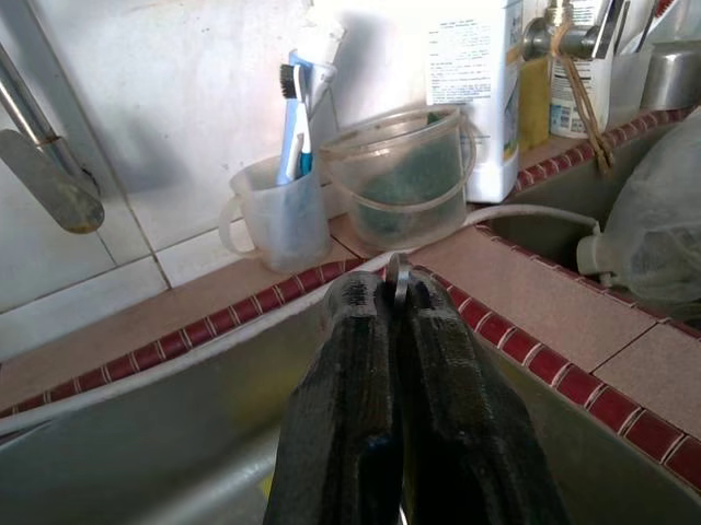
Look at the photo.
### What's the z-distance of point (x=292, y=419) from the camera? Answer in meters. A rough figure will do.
0.06

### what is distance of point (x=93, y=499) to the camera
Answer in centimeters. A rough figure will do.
32

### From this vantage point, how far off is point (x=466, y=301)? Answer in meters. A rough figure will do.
0.31

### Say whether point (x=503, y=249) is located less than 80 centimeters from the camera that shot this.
Yes

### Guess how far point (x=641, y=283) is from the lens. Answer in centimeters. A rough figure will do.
45

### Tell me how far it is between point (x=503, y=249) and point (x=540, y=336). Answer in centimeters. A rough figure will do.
10

